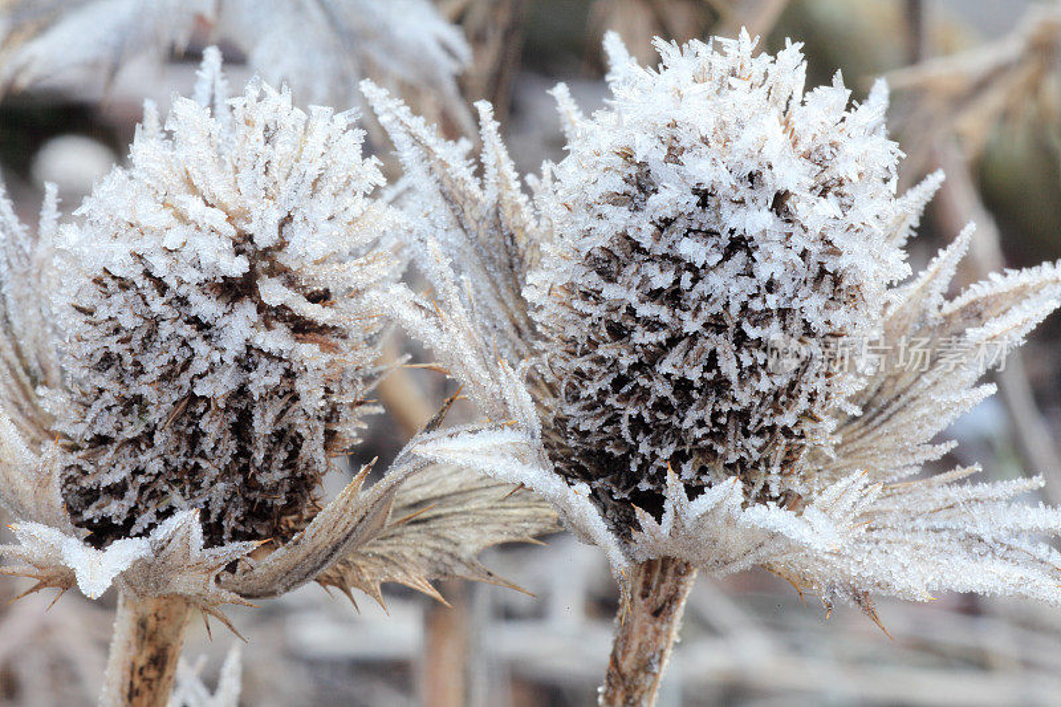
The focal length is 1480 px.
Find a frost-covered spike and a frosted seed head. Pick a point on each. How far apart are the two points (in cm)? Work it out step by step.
Frost-covered spike: pixel (468, 218), depth ≈ 10.4 cm
Frosted seed head: pixel (710, 273), depth ≈ 9.2 cm
Offset in the image plane ≈ 1.6 cm
Depth offset = 10.4 - 9.2 = 1.2 cm
Total distance = √(offset in the image plane² + depth offset²) = √(1.6² + 1.2²) = 2.0 cm
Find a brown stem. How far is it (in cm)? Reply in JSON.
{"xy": [145, 651], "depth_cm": 10.1}
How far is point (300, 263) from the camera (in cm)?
9.2
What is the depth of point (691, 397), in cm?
9.6
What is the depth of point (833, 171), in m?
0.093
